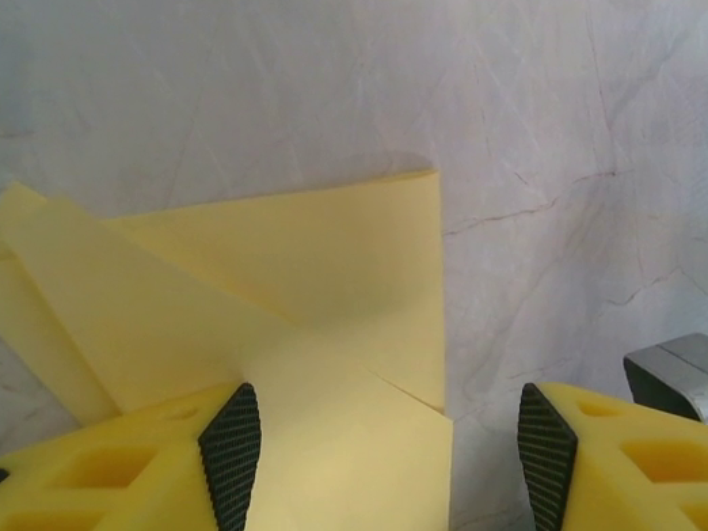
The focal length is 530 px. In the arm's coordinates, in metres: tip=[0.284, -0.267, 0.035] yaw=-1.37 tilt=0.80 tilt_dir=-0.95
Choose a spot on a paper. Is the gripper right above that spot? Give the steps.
Paper: pixel (322, 276)
Spot straight below the gripper: (323, 376)
Gap right in the picture ≈ -0.001 m
Gap up in the picture ≈ 0.021 m
Picture right, in the arm's axes = (cos(yaw), sin(yaw)) = (cos(-1.37), sin(-1.37)) = (0.199, -0.980)
Picture up, in the arm's axes = (-sin(yaw), cos(yaw)) = (0.980, 0.199)
Move = gap right × picture right + gap up × picture up = -0.001 × (0.199, -0.980) + 0.021 × (0.980, 0.199) = (0.020, 0.005) m
Goal = tip + move = (0.284, -0.267) + (0.020, 0.005) = (0.304, -0.262) m
Length of the move = √(0.020² + 0.005²) = 0.021 m
Lined up (within 0.02 m)? 0.021 ≥ 0.02, so no
